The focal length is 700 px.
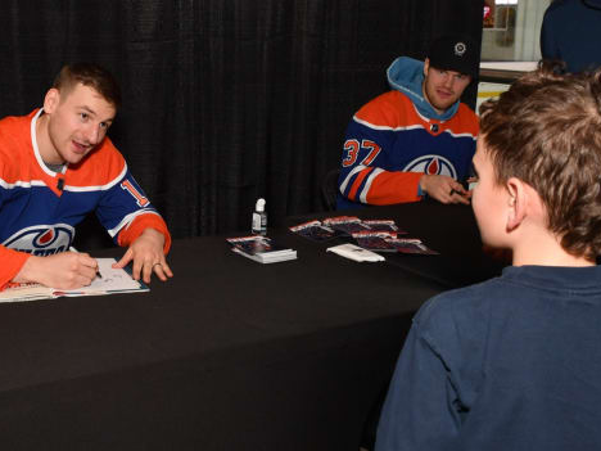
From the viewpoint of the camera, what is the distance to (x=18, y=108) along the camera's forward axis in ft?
9.72

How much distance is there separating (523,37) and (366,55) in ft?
6.29

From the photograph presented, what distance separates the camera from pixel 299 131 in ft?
12.7

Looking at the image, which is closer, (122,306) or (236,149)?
(122,306)

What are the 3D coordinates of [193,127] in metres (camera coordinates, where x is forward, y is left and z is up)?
(3.45, 0.53, 0.49)

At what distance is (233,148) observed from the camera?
3609 millimetres

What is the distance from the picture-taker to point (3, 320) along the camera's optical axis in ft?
5.01

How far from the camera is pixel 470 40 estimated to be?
309 centimetres

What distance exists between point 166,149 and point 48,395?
227cm

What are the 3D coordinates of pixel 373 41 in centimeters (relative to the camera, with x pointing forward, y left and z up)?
(401, -42, 106)

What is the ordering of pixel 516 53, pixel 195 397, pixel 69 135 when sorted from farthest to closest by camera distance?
pixel 516 53
pixel 69 135
pixel 195 397

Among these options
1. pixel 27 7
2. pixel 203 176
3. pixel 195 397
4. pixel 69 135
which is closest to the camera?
pixel 195 397

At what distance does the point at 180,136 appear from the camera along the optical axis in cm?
341

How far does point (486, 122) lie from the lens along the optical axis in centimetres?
105

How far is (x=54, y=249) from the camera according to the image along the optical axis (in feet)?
7.92

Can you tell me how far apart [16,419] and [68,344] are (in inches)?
8.6

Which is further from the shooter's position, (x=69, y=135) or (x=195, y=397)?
(x=69, y=135)

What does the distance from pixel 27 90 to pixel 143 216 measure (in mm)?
1078

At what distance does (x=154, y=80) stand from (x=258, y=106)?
24.0 inches

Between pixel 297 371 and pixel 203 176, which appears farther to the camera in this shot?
pixel 203 176

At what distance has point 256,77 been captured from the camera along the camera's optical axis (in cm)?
363

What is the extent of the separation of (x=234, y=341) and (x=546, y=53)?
1173mm

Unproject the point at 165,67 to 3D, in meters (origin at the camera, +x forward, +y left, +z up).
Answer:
(3.30, 0.65, 0.75)
